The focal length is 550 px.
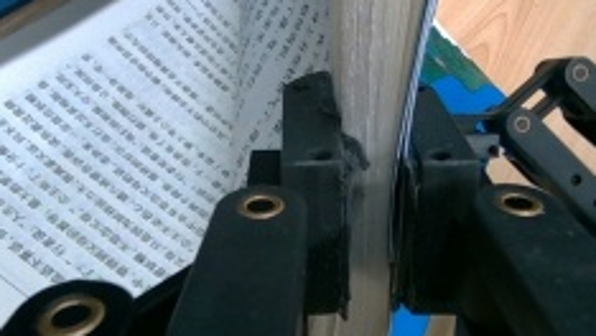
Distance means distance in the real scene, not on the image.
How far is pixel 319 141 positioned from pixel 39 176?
14.7 centimetres

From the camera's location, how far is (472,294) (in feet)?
0.274

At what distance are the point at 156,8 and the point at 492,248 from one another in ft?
0.700

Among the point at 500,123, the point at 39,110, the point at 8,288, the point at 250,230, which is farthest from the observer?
the point at 39,110

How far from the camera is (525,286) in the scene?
0.062 metres

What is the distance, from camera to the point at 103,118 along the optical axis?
220 millimetres

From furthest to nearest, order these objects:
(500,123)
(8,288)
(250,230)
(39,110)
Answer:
(39,110) > (8,288) > (500,123) > (250,230)

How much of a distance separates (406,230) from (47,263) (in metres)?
0.150

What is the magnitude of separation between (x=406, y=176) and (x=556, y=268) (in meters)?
0.030

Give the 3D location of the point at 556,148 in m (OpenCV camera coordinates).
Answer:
(0.077, -0.006, 0.161)

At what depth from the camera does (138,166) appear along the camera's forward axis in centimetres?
22.2

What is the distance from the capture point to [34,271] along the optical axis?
0.193 metres

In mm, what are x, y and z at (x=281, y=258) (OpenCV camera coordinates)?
(-2, 11, 68)

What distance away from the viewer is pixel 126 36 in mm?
235

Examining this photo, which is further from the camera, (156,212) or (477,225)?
(156,212)

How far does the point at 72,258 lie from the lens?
201mm

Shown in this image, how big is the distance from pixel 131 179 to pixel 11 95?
53 mm

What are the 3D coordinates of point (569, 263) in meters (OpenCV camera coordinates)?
(0.032, 0.011, 0.065)

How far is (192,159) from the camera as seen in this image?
234mm

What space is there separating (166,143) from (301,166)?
0.509 ft

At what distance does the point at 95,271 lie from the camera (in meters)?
0.203

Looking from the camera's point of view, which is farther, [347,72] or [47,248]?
[47,248]

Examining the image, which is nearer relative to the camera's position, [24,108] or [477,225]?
[477,225]
